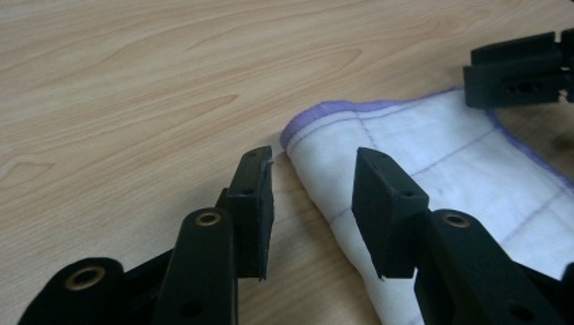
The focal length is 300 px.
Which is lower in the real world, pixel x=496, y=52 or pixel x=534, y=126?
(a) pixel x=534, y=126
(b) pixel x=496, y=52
(a) pixel x=534, y=126
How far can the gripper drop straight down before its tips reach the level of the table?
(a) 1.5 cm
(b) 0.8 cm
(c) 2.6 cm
(c) 2.6 cm
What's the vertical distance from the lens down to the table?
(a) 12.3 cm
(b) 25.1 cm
(a) 12.3 cm
